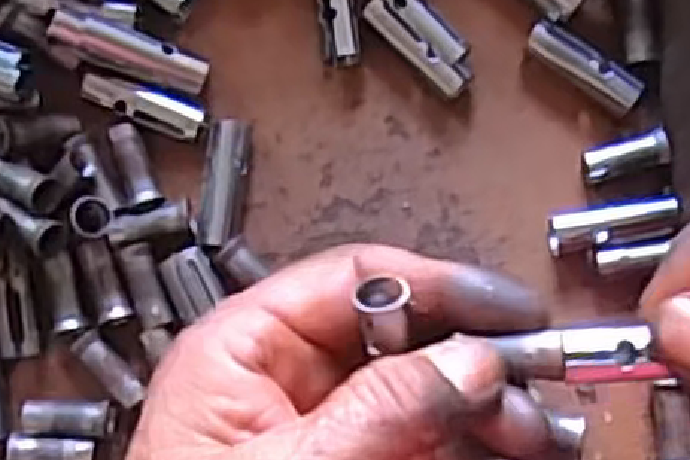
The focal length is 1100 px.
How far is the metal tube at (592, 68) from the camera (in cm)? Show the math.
Edge pixels: (530, 29), (638, 104)
True size: about 3.9 cm
Size in pixels = sqrt((638 - 530)^2 + (104 - 29)^2) = 131 px
Distance = focal length * true size / size in pixels = 1100 * 3.9 / 131 = 32.7 cm
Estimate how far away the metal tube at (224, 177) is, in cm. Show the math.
Edge pixels: (233, 119), (214, 253)
True size: about 4.0 cm
Size in pixels = sqrt((233 - 214)^2 + (253 - 119)^2) = 135 px
Distance = focal length * true size / size in pixels = 1100 * 4.0 / 135 = 32.6 cm
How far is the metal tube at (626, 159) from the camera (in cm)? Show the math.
Edge pixels: (581, 172), (669, 143)
True size: about 2.7 cm
Size in pixels = sqrt((669 - 581)^2 + (172 - 143)^2) = 93 px
Distance = focal length * true size / size in pixels = 1100 * 2.7 / 93 = 31.9 cm
